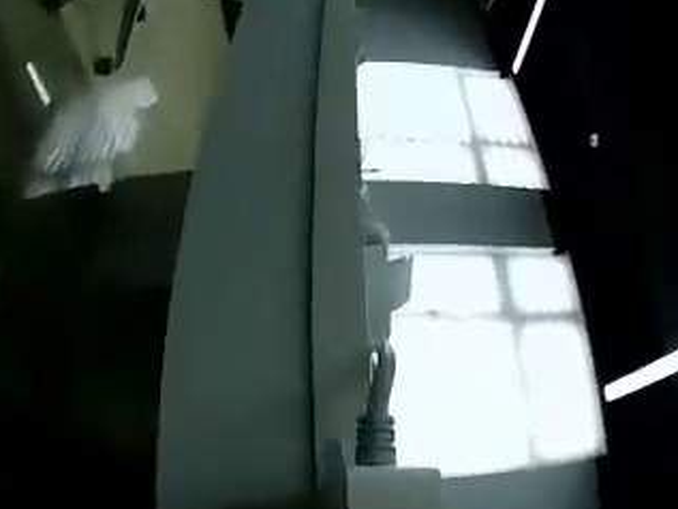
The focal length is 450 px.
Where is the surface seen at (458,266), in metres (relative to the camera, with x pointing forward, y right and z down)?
(3.506, 0.952, 0.081)

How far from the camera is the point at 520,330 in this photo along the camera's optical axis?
3.247 metres

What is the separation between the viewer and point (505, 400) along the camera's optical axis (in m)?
2.997

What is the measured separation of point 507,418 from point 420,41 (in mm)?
4164

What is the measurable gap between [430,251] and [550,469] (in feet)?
6.369

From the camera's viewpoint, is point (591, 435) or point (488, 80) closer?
point (591, 435)

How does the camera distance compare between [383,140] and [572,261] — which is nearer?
[572,261]

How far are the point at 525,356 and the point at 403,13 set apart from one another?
4313mm

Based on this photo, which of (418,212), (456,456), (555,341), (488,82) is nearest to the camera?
(456,456)

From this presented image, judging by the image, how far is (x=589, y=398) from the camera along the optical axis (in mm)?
2975

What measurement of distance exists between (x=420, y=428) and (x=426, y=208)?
179.3 centimetres

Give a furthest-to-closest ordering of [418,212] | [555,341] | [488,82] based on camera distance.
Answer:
1. [488,82]
2. [418,212]
3. [555,341]

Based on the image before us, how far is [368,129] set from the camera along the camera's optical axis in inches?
163.76

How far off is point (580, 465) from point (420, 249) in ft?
6.965

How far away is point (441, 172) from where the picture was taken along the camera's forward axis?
3928mm

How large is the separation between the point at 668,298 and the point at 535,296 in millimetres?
1142

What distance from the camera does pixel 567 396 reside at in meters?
2.991

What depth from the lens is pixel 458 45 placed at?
15.794 feet

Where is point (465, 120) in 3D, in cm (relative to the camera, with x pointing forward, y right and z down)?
(425.2, 121.7, -137.4)

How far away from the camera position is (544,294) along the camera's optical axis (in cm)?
338.9

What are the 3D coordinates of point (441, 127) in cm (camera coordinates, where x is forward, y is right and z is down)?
(419.6, 96.4, -126.6)

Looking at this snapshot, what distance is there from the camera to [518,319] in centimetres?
328.9

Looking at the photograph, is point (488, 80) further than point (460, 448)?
Yes
